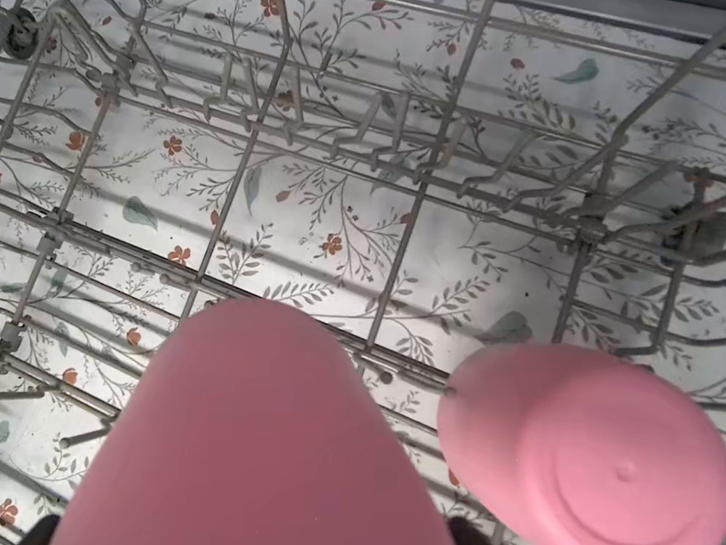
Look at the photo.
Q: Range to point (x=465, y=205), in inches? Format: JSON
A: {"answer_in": 13.4}
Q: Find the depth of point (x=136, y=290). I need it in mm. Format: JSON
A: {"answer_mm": 321}
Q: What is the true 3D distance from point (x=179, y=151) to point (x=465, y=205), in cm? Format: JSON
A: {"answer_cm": 20.4}
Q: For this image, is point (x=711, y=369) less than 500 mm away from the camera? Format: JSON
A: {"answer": true}
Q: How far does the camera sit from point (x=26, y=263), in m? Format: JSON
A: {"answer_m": 0.323}
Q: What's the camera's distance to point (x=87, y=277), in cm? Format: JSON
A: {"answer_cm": 31.9}
